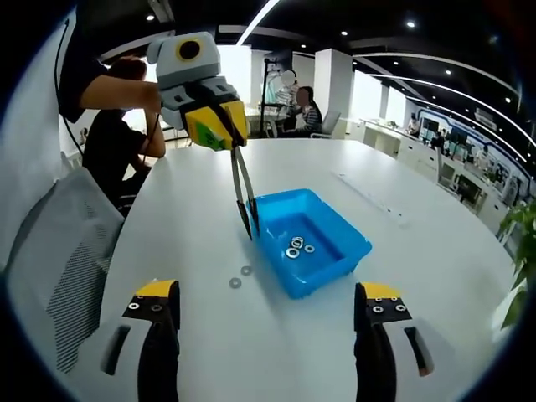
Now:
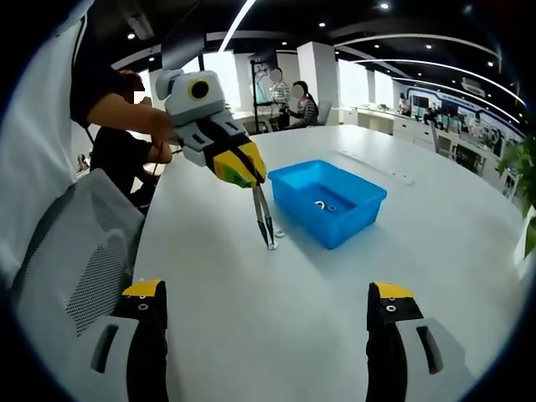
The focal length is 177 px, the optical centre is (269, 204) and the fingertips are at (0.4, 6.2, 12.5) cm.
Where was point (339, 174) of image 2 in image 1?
[326, 212]
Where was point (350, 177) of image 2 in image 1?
[337, 218]
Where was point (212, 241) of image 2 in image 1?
[180, 263]
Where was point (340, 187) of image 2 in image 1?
[324, 225]
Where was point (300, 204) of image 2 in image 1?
[273, 243]
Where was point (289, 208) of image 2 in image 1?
[262, 240]
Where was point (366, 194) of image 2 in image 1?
[349, 245]
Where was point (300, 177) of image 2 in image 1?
[283, 206]
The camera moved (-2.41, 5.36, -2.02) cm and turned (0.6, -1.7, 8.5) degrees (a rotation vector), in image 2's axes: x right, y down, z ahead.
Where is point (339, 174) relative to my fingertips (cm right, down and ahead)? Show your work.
Same point in image 1: (326, 212)
Lens distortion: small
Corrected for the turn = (326, 212) rotated by (-0.6, 1.7, -8.5) degrees = (333, 205)
Parallax in y = 205 - 174 = 31 px
Pixels from centre = 205 - 204 = 1 px
Depth = (focal length * move down - pixels from centre * move ahead) / parallax = (177 * 5.36 - 1 * (-2.02)) / 31 = (948.72 - (-2.02)) / 31 = 950.74 / 31 = 30.7 cm
Right of the camera ~ 13.1 cm
Down from the camera ~ -5.6 cm
Offset = (right, down, depth) - fingertips = (13.1, -5.6, 30.7) - (0.4, 6.2, 12.5) = (12.7, -11.8, 18.2) cm
Is that point where the fingertips would close? no
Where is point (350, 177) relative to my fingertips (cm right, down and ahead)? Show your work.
Same point in image 1: (337, 218)
Lens distortion: too large to triangulate
Depth ~ 27.9 cm
Right of the camera ~ 14.0 cm
Down from the camera ~ -4.8 cm
Offset = (right, down, depth) - fingertips = (14.0, -4.8, 27.9) - (0.4, 6.2, 12.5) = (13.6, -11.0, 15.4) cm
Is that point where the fingertips would close? no
